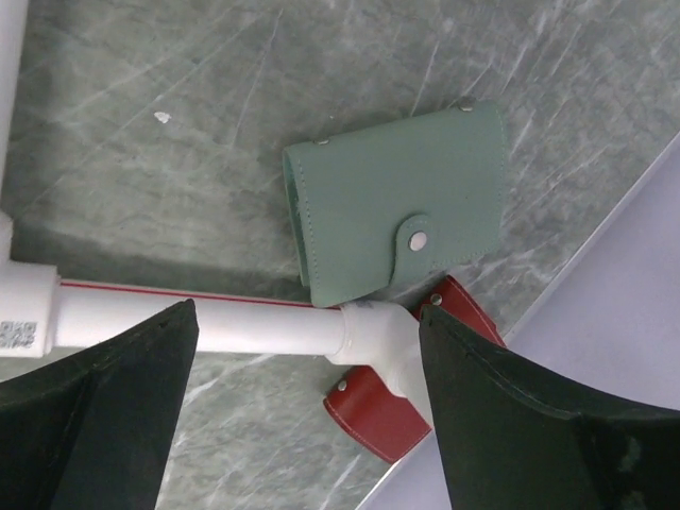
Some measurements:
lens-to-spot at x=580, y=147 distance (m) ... 0.271
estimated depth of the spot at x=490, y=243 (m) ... 0.243
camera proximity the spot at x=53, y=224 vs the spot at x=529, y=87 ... spot at x=53, y=224
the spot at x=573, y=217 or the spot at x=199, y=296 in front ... spot at x=199, y=296
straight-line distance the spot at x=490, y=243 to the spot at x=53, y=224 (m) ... 0.200
